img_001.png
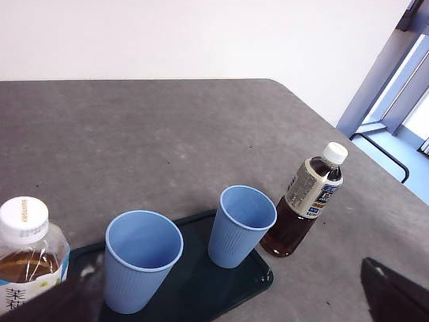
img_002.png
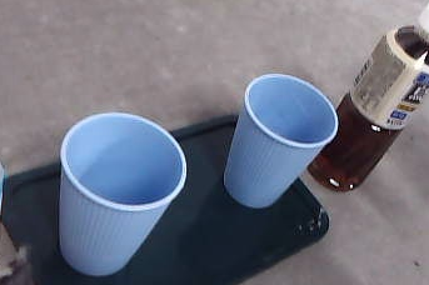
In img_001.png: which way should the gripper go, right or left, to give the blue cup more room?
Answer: right
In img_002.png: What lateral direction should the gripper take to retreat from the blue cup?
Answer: right
